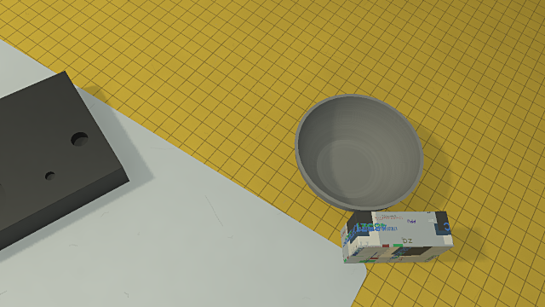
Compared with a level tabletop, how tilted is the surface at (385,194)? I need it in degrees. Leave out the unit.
52

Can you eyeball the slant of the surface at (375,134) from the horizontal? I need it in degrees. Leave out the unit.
49

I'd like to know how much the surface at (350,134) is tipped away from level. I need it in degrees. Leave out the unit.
39

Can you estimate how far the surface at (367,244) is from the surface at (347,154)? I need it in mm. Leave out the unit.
114

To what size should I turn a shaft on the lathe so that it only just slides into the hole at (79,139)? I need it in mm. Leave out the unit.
14

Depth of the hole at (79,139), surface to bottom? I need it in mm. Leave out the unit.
9

